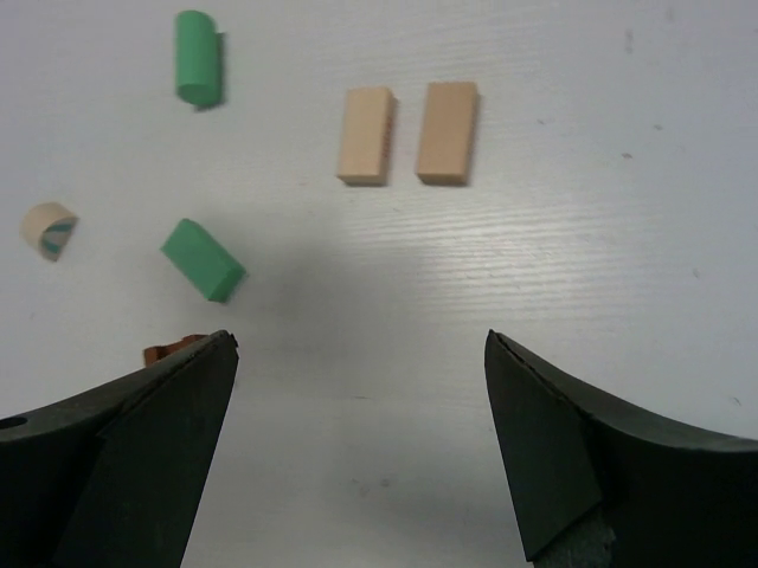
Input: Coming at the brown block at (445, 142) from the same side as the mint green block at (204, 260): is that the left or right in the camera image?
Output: left
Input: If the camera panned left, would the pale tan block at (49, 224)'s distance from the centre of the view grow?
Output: no
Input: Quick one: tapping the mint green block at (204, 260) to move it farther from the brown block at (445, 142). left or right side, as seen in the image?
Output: right
